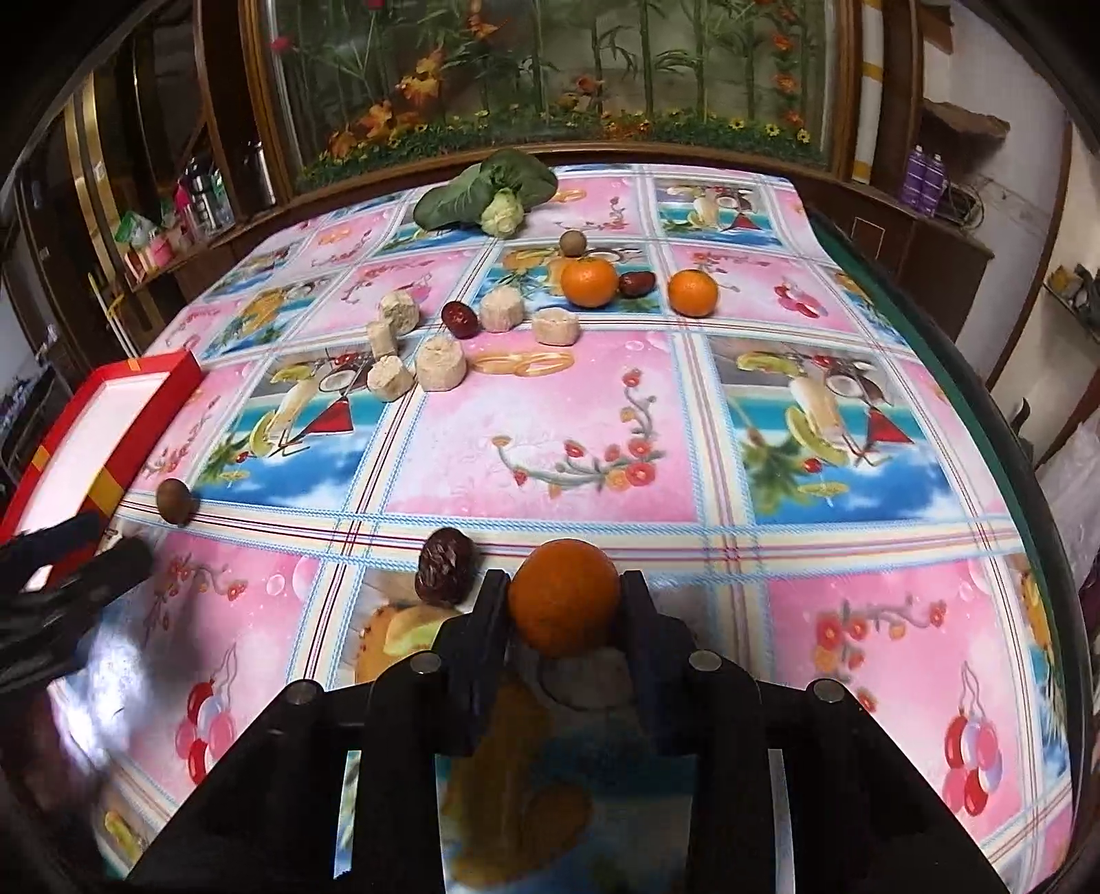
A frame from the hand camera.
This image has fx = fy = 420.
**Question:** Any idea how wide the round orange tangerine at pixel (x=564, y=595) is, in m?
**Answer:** 0.028 meters

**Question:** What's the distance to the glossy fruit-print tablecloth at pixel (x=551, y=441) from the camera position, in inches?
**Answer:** 7.1 inches

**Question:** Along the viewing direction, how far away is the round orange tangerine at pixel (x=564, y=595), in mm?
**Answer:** 98 millimeters

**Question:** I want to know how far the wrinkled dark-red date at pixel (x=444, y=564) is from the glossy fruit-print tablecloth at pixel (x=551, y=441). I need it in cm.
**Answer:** 7.5 centimeters

